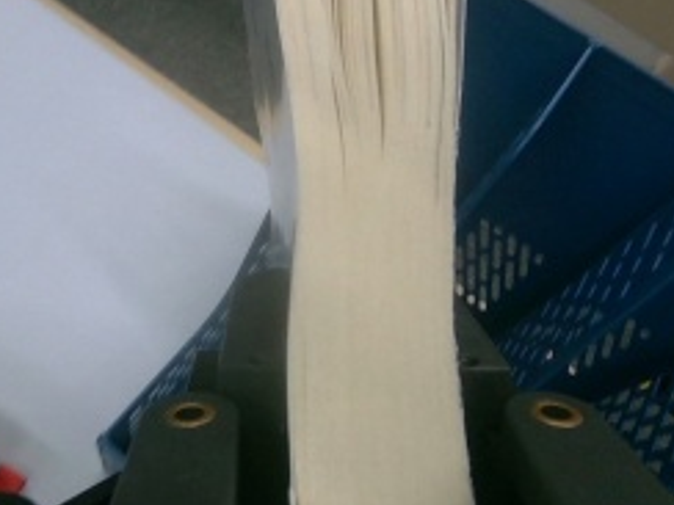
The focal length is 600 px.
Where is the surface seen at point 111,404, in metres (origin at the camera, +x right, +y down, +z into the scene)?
(-0.160, 0.108, 0.410)

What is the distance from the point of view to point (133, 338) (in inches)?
17.24

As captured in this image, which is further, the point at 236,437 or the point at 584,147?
the point at 584,147

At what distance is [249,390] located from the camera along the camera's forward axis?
0.07 meters

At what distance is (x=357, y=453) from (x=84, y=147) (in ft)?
1.64

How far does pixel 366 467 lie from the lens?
6.8 centimetres

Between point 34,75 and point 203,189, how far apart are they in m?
0.19

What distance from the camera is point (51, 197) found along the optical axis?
1.549 ft

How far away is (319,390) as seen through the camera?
0.233ft

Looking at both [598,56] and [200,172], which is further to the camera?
[200,172]

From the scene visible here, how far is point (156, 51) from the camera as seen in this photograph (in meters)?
1.41

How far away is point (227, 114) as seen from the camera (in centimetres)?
137.5

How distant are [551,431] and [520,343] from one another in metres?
0.34

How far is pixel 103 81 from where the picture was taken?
0.54m

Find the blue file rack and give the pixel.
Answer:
[661, 288]

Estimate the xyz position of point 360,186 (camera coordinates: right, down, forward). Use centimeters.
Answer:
(0.3, -0.9, 8.0)

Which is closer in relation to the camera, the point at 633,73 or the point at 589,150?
the point at 633,73

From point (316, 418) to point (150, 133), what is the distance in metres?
0.50
